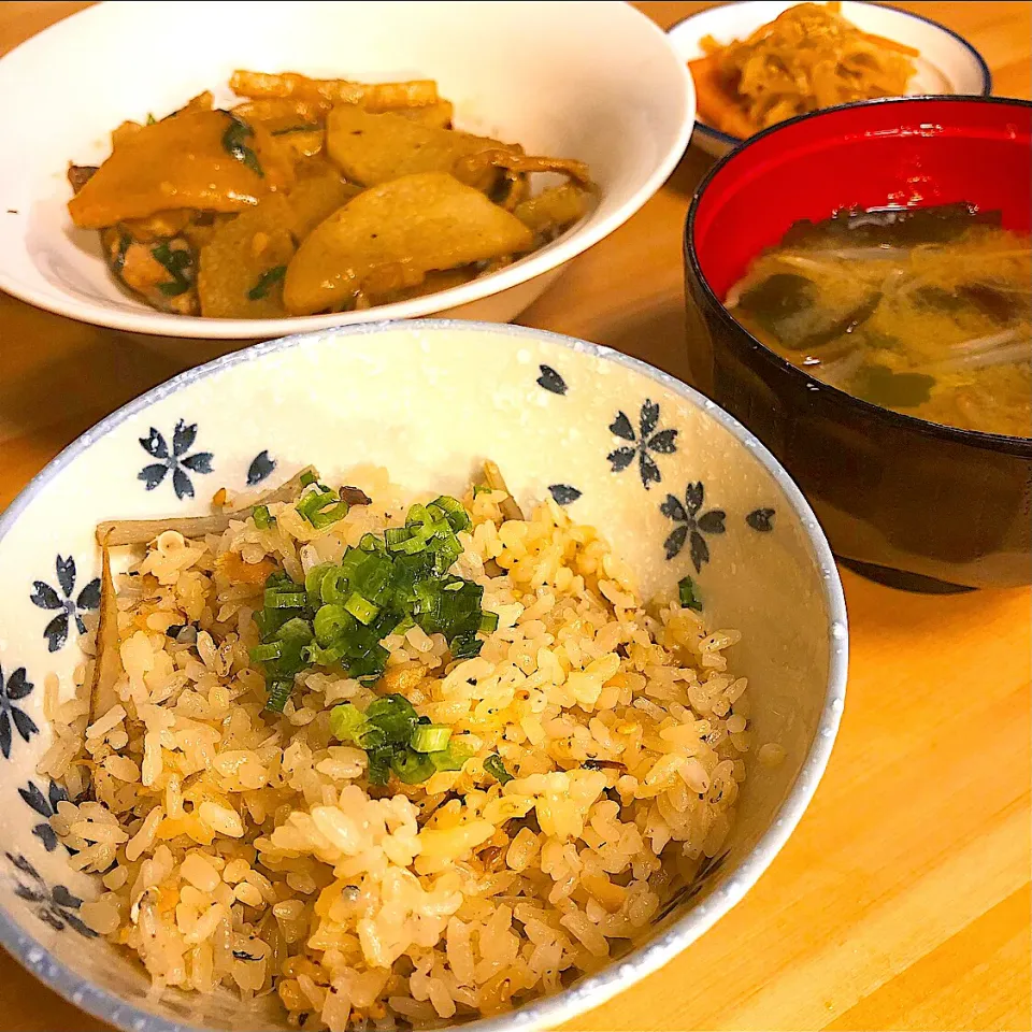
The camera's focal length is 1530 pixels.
[request] Judging from the image, how far is the stir-fried dish near (313, 200) from the orange food piece near (180, 172)?
[reply] 32 mm.
[request] Could you tell me how long the orange food piece near (180, 172) is in the real world?
[reply] 52 mm.
[request] What's the overall length of the stir-fried dish near (313, 200)?
[reply] 126 mm.
